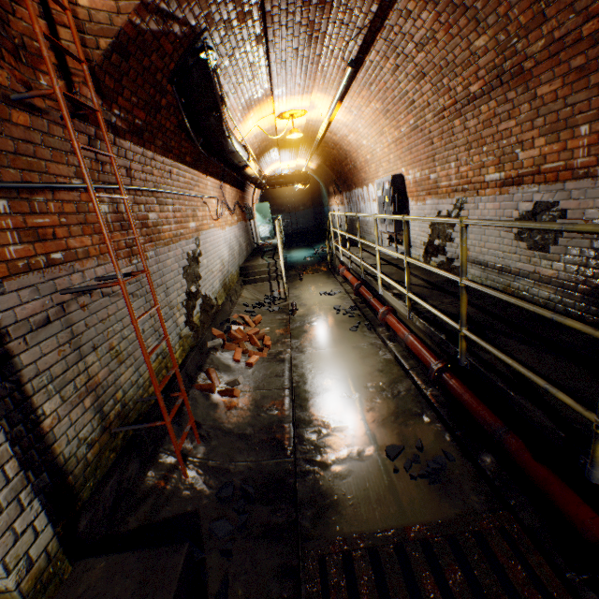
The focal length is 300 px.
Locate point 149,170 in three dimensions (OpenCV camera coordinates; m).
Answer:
(-1.91, -1.64, 3.82)

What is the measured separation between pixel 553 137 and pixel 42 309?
15.5ft

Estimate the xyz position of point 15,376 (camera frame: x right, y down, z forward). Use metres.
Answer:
(-1.71, 0.46, 1.80)

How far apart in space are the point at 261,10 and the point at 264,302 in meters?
5.86

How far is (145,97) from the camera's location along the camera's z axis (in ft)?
10.8

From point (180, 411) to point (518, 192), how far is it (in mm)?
4780

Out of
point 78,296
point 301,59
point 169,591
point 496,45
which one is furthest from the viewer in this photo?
point 301,59

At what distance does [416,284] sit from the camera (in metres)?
5.04

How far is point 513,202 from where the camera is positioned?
3.71m

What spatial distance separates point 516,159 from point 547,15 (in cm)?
131

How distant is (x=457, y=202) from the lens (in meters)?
4.85

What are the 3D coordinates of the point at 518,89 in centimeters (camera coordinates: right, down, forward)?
(233, -223, 319)

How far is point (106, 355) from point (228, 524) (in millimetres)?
1747

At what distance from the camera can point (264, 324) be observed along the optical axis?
6.68 meters

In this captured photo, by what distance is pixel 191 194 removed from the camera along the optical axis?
543 cm

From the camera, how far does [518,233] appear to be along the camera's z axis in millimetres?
3639

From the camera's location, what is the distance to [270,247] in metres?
13.8

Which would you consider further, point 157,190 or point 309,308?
point 309,308

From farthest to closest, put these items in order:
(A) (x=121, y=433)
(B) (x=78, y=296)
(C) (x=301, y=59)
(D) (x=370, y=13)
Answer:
1. (C) (x=301, y=59)
2. (D) (x=370, y=13)
3. (A) (x=121, y=433)
4. (B) (x=78, y=296)

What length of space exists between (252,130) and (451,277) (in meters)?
6.79

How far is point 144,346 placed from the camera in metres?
2.38

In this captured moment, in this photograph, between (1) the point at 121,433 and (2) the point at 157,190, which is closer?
(1) the point at 121,433
